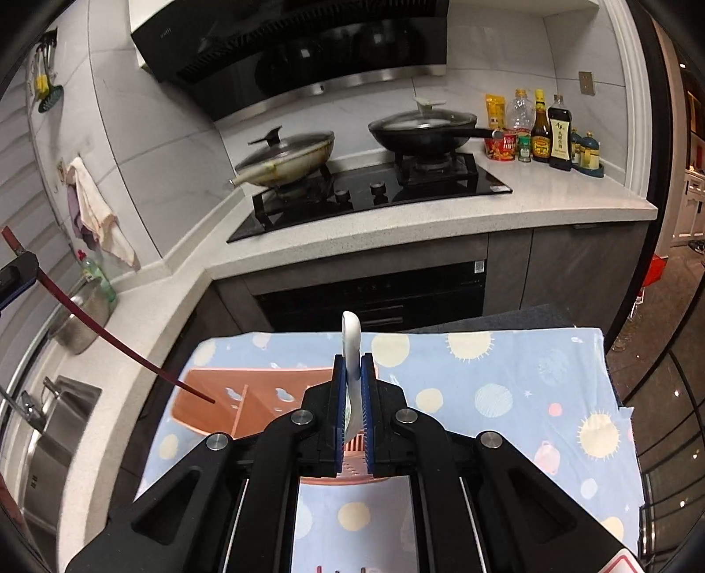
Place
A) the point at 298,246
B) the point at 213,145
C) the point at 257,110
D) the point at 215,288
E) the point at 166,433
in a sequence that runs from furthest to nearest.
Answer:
the point at 213,145, the point at 257,110, the point at 215,288, the point at 298,246, the point at 166,433

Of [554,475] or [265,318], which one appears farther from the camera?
[265,318]

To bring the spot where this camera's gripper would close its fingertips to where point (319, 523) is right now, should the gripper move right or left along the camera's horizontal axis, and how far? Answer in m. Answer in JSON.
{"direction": "left", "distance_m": 0.038}

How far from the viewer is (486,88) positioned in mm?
732

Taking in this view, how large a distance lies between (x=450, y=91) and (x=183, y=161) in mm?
987

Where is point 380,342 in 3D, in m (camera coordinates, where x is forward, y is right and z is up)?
(0.372, 0.037, -0.064)

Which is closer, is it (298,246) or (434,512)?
(434,512)

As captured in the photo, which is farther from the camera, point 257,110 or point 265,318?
point 257,110

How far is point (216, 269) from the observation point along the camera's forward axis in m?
0.614

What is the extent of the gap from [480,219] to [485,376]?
0.338 m

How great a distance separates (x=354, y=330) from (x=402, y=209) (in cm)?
53.7

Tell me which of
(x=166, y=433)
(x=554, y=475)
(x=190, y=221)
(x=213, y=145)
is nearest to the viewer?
(x=554, y=475)

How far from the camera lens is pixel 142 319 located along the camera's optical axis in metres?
0.506

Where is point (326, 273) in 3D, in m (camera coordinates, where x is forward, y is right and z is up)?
(0.623, -0.063, 0.053)

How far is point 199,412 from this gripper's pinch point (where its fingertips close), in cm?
19.5

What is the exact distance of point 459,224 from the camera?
517mm

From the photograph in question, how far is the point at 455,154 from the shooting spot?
0.666 metres

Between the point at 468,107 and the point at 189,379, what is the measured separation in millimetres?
1159

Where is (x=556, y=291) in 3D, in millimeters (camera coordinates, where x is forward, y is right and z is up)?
(625, 577, 14)

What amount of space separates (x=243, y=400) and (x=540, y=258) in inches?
27.11

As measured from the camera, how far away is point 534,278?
23.83 inches

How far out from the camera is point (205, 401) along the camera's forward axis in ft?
0.765

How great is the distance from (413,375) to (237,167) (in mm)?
747

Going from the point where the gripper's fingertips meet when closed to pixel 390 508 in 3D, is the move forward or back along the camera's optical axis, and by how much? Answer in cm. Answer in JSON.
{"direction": "forward", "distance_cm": 8.9}

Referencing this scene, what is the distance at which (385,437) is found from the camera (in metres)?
0.069

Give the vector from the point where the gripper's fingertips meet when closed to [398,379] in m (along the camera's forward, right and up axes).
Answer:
(0.210, 0.056, -0.071)

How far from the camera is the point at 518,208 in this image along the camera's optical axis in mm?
495
